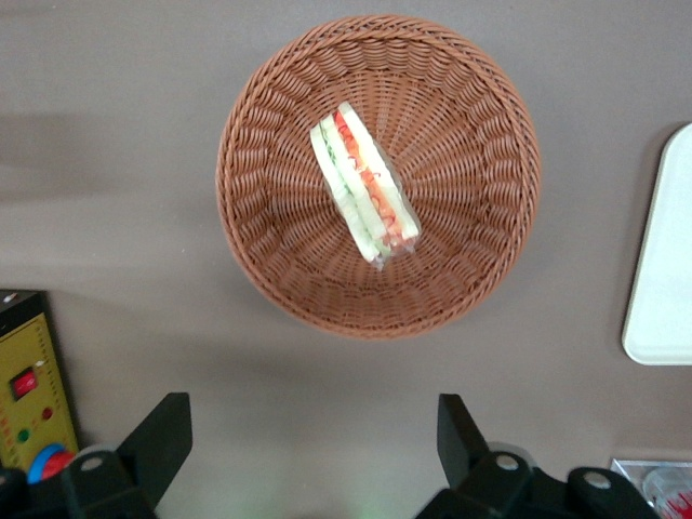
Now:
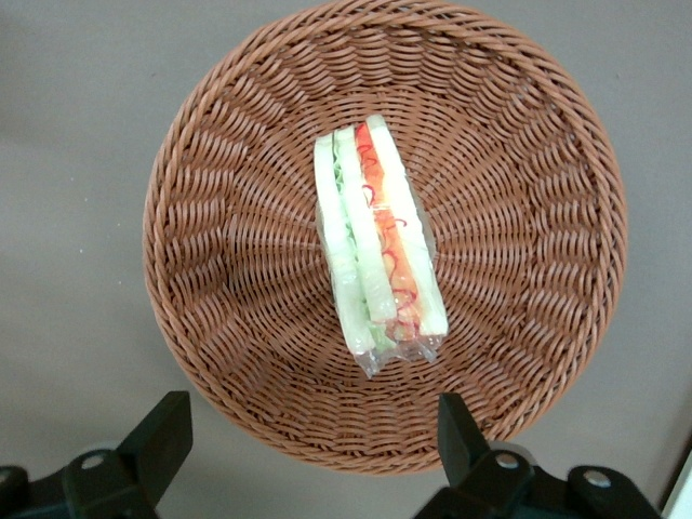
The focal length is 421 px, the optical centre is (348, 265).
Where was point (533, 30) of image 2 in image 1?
out of view
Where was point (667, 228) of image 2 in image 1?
[581, 108]
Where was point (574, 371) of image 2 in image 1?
[524, 234]
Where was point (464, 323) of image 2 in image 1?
[448, 221]
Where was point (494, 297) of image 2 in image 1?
[464, 198]
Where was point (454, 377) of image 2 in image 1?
[452, 260]
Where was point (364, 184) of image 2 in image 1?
[349, 156]
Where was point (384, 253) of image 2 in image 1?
[371, 197]
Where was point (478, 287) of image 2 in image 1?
[450, 194]
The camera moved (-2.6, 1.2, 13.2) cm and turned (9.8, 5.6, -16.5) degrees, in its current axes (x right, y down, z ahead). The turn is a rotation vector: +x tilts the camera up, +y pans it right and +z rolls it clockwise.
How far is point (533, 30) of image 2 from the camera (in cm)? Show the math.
Match in image 1: out of view, so can't triangulate
Depth by eye ≈ 28.4 cm
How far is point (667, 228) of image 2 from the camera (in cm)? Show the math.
Match in image 1: (581, 108)
Lens distortion: small
With the camera's turn undone = (581, 108) rotated by (-9.8, -5.6, 16.5) degrees = (545, 250)
Parallax in x = 545 - 667 = -122 px
Pixels from centre = 545 - 348 = 197 px
Depth = (focal length · move right - pixels from centre · move ahead) / parallax = (421 · (-2.6) - 197 · 13.2) / (-122) = (-1094.6 - 2600.4) / (-122) = -3695 / (-122) = 30.3 cm
